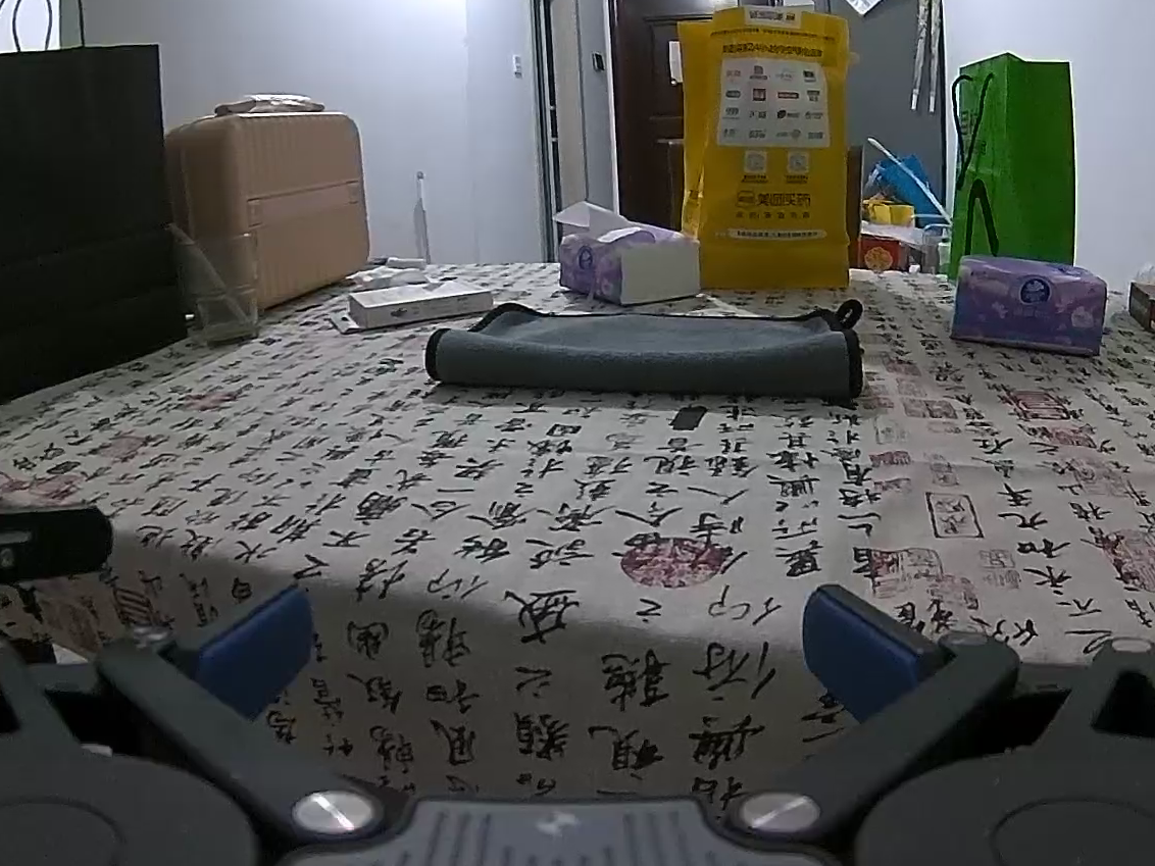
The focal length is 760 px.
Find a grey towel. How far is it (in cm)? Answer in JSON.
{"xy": [810, 354], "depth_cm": 46.2}
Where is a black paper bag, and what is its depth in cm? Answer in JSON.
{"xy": [45, 216], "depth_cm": 56.6}
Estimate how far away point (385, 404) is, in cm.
50.1
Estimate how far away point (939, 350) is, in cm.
56.3
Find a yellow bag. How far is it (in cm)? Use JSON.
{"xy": [764, 73], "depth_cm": 70.7}
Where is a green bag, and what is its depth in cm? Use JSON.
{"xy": [1014, 110], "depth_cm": 63.0}
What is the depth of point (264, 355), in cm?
66.1
